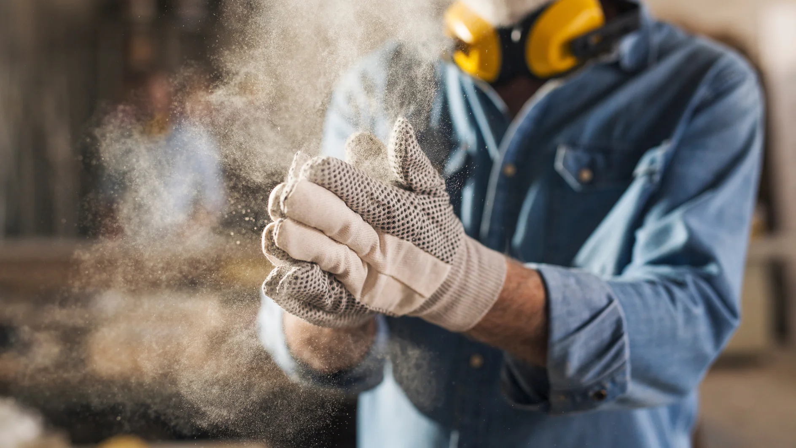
Find the depth of the cotton work glove near column 375, row 240. Answer in cm.
Answer:
About 51.3 cm
Find the depth of the blue denim shirt. Answer in cm.
Answer:
About 76.4 cm
Find the depth of the shirt cuff near column 575, row 347. Answer in cm.
Answer:
About 64.3 cm
Find the depth of pixel column 69, row 373. Answer in cm.
Answer:
About 63.3 cm
Find the depth of the glove cuff near column 466, row 289. Answer in cm.
Answer:
About 57.5 cm
Find the depth of pixel column 309, row 347. Answer in cm.
Answer:
About 54.0 cm
